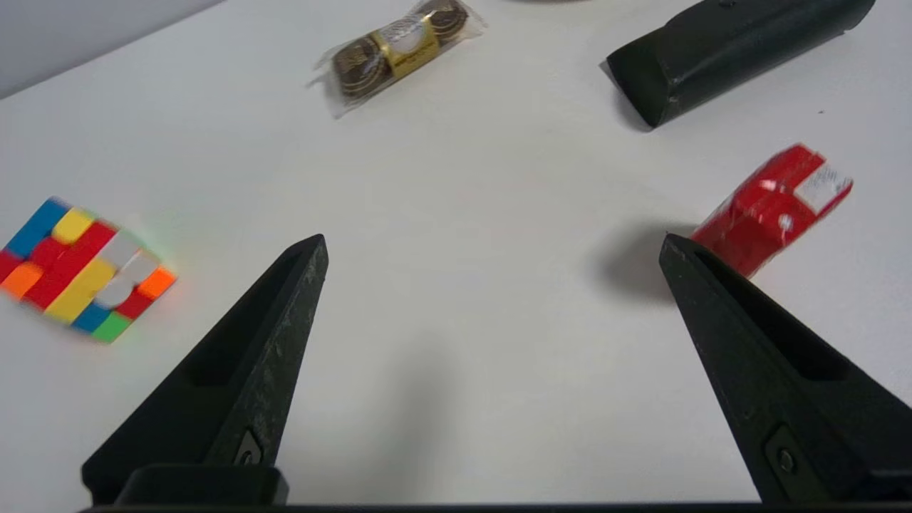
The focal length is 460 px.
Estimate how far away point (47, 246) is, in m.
0.260
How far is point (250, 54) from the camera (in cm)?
40.7
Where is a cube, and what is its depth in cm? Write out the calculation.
Position in the image: (80, 271)
Endpoints: (57, 320), (110, 223)
Apparent size = √((110 − 57)² + (320 − 223)²) = 111 px
Actual size ≈ 6.0 cm
Depth = focal length × actual size ÷ apparent size = 460 × 6.0 ÷ 111 = 24.9 cm
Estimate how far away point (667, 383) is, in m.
0.257
